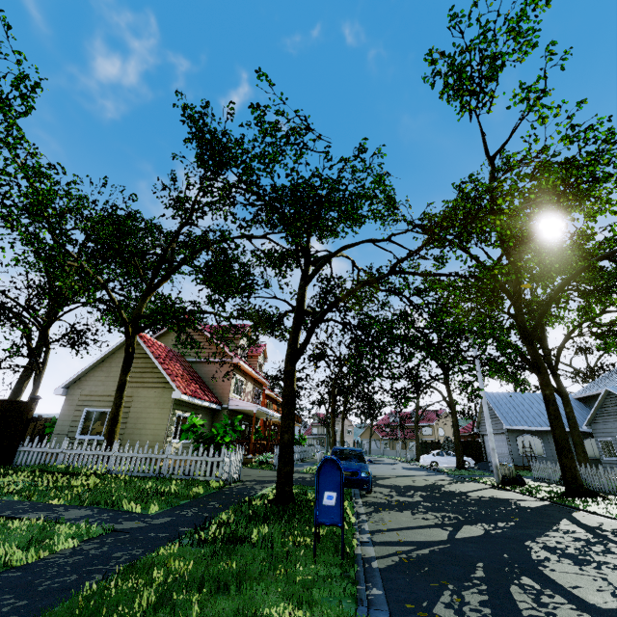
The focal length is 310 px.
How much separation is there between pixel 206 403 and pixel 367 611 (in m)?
16.3

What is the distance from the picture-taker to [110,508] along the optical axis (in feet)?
21.2

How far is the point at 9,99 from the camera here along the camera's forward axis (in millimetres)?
18844

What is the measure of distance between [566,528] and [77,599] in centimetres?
928

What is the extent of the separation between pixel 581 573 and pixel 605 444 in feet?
83.8

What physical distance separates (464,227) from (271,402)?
35.2 m

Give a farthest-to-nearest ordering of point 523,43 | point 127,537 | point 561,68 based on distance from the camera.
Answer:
point 523,43 → point 561,68 → point 127,537

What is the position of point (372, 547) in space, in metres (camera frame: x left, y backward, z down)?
(-1.06, -5.11, 3.95)

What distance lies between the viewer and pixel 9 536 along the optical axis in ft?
13.6

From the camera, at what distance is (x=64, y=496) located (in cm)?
660

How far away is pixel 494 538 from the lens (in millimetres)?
5926

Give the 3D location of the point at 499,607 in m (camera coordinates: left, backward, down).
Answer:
(-2.03, -3.27, 3.17)

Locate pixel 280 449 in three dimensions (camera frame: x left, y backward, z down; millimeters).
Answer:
(723, -7840, 3589)

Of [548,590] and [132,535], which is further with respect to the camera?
[132,535]

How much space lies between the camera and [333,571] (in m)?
3.77

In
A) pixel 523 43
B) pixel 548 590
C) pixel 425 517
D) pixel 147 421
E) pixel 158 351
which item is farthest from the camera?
pixel 158 351

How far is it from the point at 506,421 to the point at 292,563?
92.7ft

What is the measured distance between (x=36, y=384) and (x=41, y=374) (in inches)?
30.0

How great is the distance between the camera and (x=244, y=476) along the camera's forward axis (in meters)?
13.0

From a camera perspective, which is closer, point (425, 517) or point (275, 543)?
point (275, 543)

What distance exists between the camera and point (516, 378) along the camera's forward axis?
1836 cm

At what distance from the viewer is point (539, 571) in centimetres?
435

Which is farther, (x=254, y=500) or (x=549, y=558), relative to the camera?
(x=254, y=500)
